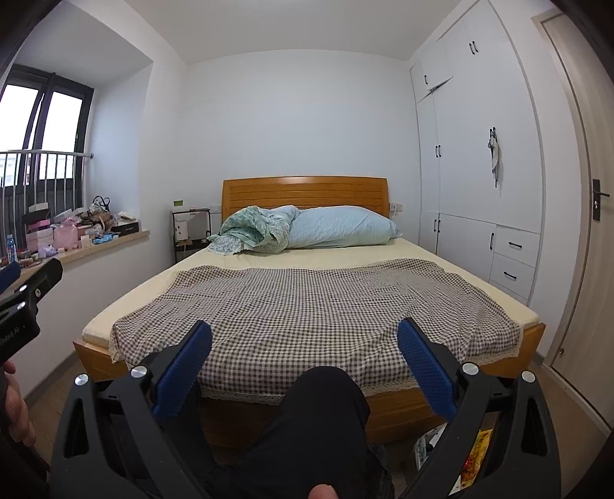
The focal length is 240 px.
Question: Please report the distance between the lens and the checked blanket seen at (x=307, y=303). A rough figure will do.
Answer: 0.8 metres

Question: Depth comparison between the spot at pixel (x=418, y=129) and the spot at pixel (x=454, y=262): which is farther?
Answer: the spot at pixel (x=418, y=129)

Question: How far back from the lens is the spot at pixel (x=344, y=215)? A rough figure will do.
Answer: 1.8 metres

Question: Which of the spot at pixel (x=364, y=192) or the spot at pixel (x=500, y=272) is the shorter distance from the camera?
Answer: the spot at pixel (x=500, y=272)

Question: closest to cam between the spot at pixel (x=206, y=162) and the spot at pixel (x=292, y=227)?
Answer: the spot at pixel (x=292, y=227)

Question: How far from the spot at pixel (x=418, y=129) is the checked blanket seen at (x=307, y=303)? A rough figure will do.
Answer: 2.5 metres

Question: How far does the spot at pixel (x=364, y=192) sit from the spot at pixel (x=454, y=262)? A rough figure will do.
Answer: 1.1 metres

